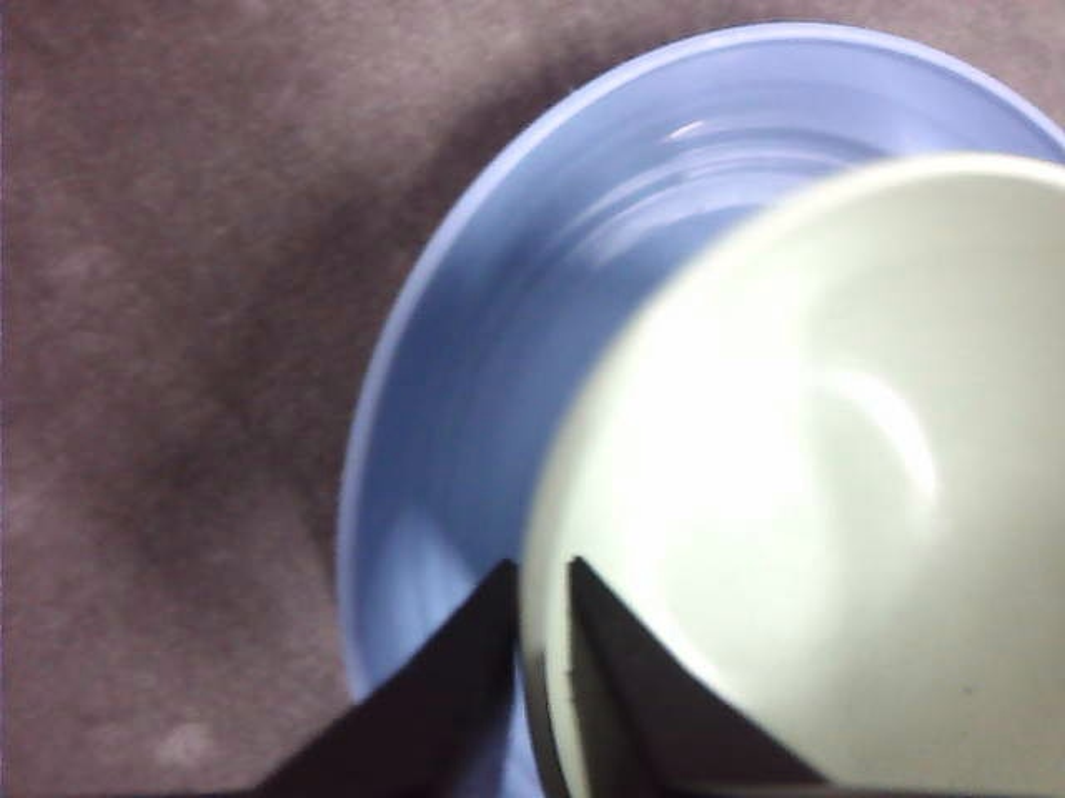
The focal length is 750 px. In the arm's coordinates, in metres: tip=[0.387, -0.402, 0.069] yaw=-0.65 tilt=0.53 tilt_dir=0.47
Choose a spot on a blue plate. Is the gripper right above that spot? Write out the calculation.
Blue plate: pixel (723, 120)
Going straight down, the gripper lands at: (506, 561)
Gap right in the picture ≈ 0.040 m
Gap up in the picture ≈ 0.089 m
Picture right, in the arm's axes = (cos(yaw), sin(yaw)) = (cos(-0.65), sin(-0.65)) = (0.796, -0.605)
Picture up, in the arm's axes = (-sin(yaw), cos(yaw)) = (0.605, 0.796)
Move = gap right × picture right + gap up × picture up = 0.040 × (0.796, -0.605) + 0.089 × (0.605, 0.796) = (0.086, 0.047) m
New position = tip + move = (0.387, -0.402) + (0.086, 0.047) = (0.473, -0.355) m
Length of the move = √(0.086² + 0.047²) = 0.098 m
Lined up (within 0.02 m)? 0.098 ≥ 0.02, so no
